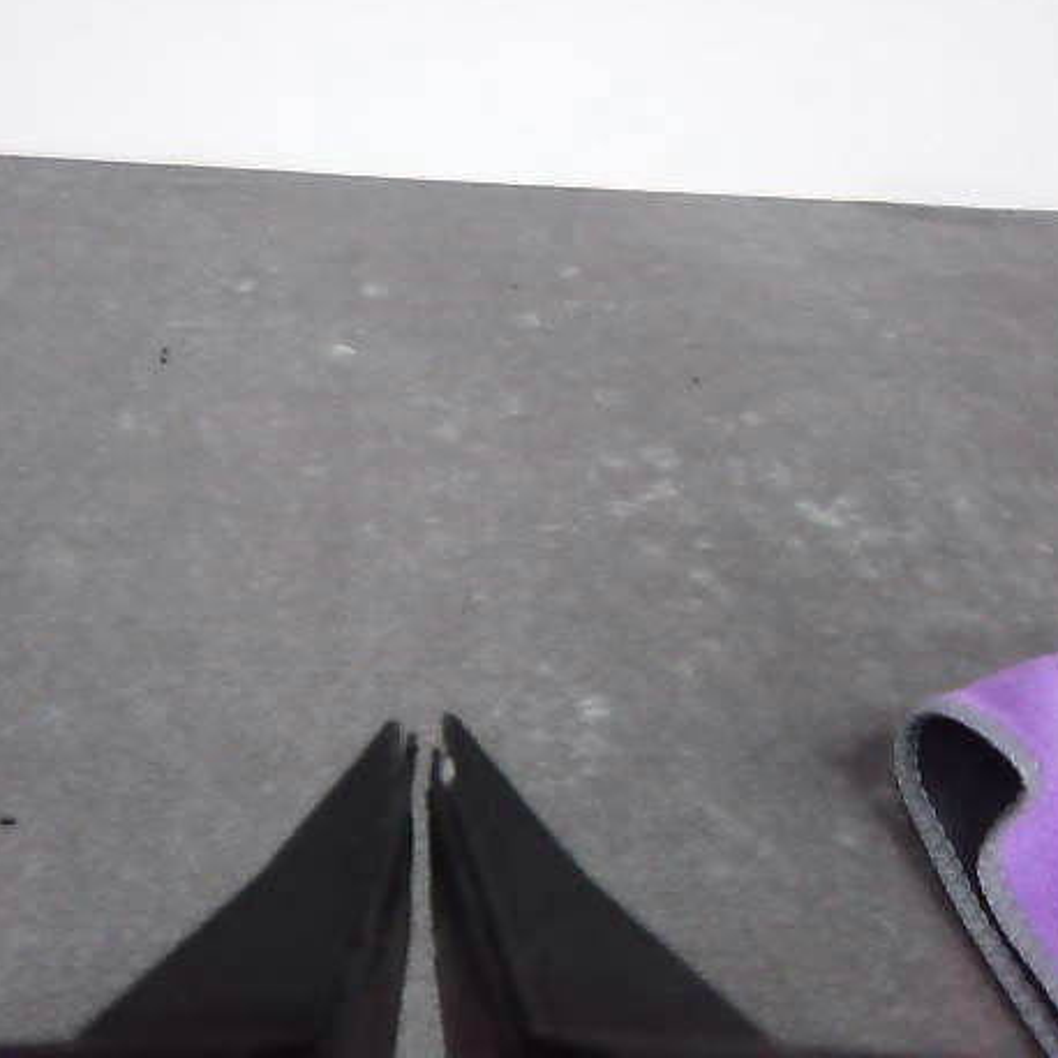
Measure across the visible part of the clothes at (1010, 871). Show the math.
Physical size ≈ 7.8 cm
Endpoints: (1010, 668), (1010, 1001)
Size in pixels = 1001 − 668 = 333 px
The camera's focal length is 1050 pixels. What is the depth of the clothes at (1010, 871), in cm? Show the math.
Depth = focal length × physical size / size in pixels = 1050 × 7.8 / 333 = 24.6 cm
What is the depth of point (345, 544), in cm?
35.3
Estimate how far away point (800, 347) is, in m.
0.517
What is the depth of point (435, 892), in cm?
10.9
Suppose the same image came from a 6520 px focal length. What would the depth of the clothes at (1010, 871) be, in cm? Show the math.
Depth = focal length × physical size / size in pixels = 6520 × 7.8 / 333 = 152.7 cm
